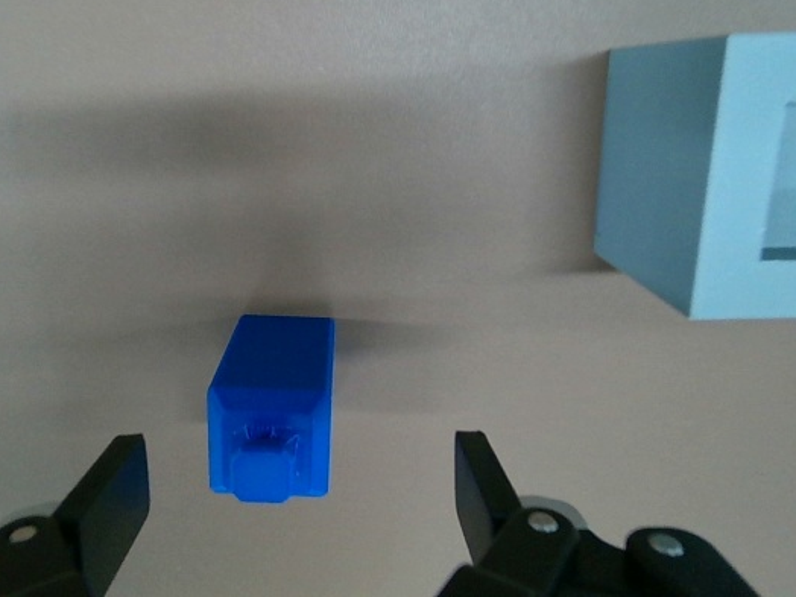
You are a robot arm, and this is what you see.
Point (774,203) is 73 millimetres above the work surface.
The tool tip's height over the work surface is 122 millimetres.
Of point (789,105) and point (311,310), point (311,310) is lower.
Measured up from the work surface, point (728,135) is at 79 millimetres.
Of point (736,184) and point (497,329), point (736,184) is higher.
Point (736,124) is 79 millimetres above the work surface.
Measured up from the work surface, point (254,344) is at 28 millimetres.
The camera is 258 millimetres above the work surface.
